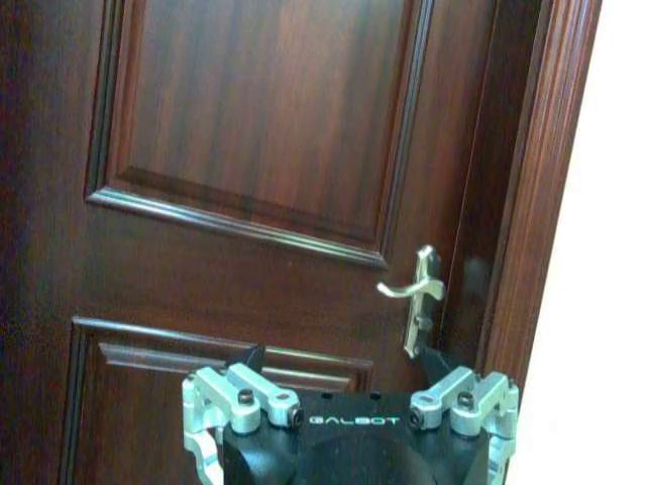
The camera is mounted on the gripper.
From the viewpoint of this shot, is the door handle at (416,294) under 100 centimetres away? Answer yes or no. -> Yes.
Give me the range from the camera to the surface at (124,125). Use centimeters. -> 46.4
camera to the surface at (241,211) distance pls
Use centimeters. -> 50.8
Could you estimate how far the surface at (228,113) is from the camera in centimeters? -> 49.2
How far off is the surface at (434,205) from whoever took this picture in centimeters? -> 56.8
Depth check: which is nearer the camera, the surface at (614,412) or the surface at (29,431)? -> surface at (29,431)
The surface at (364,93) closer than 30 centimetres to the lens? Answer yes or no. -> No.
